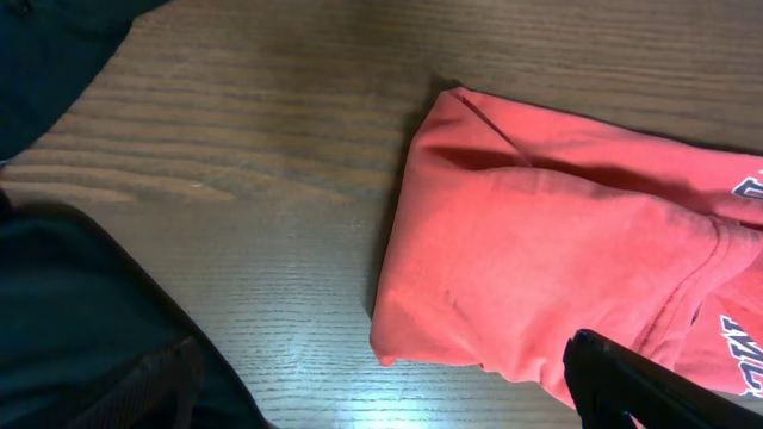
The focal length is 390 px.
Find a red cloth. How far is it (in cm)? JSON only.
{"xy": [578, 224], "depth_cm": 22.9}
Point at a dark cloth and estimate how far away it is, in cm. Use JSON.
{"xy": [62, 35], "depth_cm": 22.4}
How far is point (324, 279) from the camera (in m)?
0.258
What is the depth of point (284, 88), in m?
0.251
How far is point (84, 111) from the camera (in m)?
0.238
